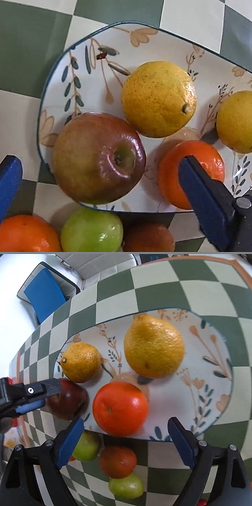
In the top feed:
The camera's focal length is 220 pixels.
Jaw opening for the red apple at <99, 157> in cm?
6.5

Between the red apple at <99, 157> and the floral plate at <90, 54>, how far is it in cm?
7.9

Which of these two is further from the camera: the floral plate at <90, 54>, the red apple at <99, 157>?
floral plate

